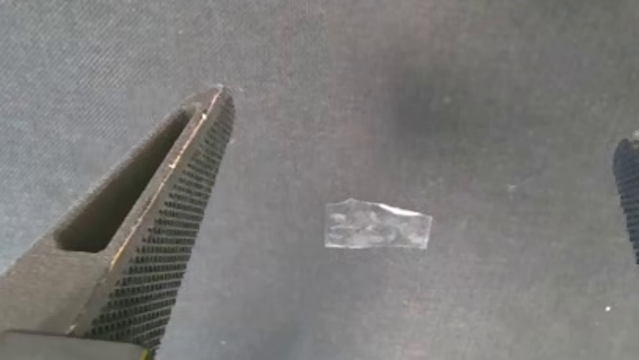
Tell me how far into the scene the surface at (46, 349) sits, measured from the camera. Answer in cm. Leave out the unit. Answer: 6.7
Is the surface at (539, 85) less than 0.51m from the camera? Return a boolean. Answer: true
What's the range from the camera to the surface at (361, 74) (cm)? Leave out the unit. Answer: 23.7
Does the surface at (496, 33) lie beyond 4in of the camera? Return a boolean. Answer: true
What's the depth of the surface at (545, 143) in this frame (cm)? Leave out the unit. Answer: 24.8
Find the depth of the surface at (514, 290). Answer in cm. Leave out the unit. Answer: 30.2
